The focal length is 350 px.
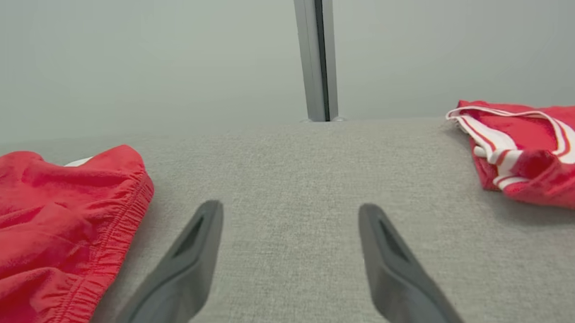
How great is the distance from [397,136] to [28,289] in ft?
1.091

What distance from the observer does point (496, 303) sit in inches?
6.91

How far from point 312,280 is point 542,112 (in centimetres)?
25.3

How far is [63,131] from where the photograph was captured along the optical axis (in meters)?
0.913

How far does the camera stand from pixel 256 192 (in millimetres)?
296

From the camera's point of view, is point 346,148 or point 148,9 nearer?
point 346,148

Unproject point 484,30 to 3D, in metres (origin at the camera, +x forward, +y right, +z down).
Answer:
(0.602, 0.337, -0.225)

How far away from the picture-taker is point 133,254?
24.5 cm

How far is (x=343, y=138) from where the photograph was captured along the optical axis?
0.383m

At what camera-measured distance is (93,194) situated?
0.258m

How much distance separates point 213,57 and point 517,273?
667 mm

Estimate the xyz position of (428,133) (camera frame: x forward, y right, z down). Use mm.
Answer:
(370, 150, -30)

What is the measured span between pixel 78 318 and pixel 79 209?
80 mm

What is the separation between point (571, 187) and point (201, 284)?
0.226 metres

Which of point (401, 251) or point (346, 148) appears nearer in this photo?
point (401, 251)

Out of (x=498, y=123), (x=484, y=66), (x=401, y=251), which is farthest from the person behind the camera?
(x=484, y=66)

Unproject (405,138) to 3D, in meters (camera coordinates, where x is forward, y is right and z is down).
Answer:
(0.360, 0.122, -0.024)

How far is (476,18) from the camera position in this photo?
0.596 meters

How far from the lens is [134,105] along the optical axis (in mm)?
828

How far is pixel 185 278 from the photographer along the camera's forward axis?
77 mm

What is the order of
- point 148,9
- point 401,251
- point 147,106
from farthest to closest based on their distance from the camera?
point 147,106, point 148,9, point 401,251

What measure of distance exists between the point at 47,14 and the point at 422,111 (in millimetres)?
806
